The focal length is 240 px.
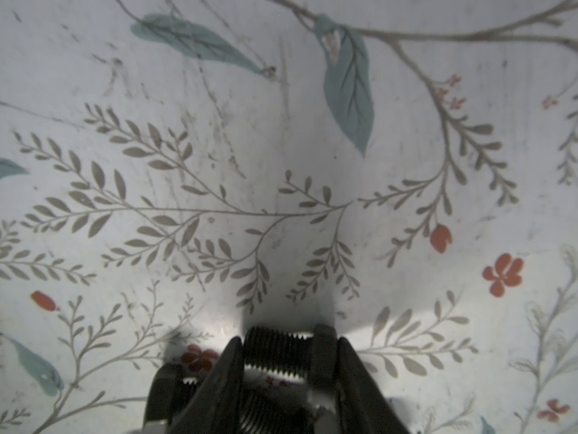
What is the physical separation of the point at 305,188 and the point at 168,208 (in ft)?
0.161

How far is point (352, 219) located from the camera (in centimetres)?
8.9

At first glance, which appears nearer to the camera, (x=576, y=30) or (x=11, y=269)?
(x=576, y=30)

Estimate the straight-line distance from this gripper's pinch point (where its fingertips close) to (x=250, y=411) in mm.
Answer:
30

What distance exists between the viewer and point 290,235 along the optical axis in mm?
91

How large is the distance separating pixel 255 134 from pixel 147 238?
5.4 cm

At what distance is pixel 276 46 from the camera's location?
7.3 centimetres

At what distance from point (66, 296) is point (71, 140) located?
0.188 feet

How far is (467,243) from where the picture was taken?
0.303 feet

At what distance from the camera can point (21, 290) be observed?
0.096m

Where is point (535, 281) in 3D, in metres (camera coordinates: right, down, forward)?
(0.099, 0.024, 0.097)

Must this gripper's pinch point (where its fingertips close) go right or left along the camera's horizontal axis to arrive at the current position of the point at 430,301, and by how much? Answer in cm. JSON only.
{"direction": "right", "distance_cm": 5.8}

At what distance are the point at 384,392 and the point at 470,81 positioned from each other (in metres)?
0.122

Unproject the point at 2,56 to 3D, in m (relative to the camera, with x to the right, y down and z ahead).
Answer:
(-0.087, -0.046, 0.073)

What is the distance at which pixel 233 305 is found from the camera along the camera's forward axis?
3.88 inches

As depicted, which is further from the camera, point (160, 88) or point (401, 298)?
point (401, 298)

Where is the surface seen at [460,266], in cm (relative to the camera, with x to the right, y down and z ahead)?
(6.7, 1.8, 9.5)

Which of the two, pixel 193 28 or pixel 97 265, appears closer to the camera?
pixel 193 28

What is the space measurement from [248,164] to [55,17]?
68mm

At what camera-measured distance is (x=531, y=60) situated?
75 millimetres

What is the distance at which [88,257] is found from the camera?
0.302 feet

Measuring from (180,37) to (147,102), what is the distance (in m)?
0.021

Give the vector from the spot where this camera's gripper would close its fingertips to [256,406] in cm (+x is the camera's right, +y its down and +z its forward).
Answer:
(-1.3, 2.4, 0.6)

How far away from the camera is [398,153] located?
83 mm

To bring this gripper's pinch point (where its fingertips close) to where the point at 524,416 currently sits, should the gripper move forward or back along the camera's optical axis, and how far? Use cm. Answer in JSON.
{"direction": "forward", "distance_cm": 2.2}
